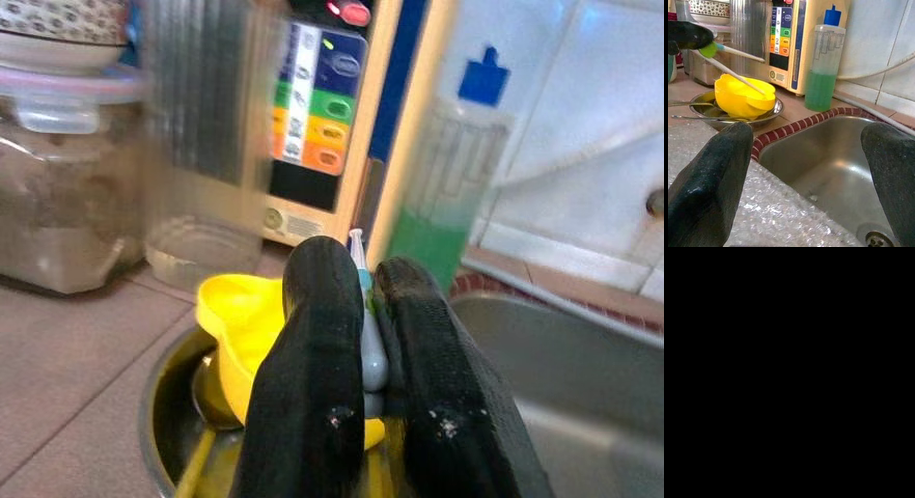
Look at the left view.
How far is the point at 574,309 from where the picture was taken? I'd estimate 16.6 inches.
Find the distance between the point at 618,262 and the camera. That's 18.8 inches.
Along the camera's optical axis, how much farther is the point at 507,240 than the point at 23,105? About 10.6 inches.
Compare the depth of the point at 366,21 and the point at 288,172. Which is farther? The point at 288,172 is deeper.
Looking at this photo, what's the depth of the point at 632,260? It's roughly 18.6 inches from the lens.
